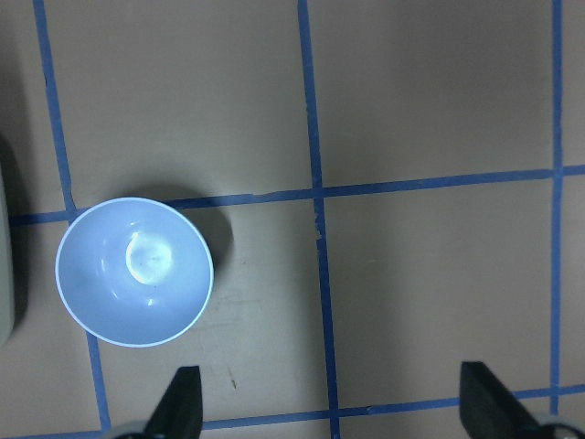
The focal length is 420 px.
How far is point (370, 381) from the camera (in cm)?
45.3
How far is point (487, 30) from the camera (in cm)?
40.2
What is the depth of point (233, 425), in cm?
45.7
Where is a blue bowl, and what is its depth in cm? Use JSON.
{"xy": [134, 265], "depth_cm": 42.7}
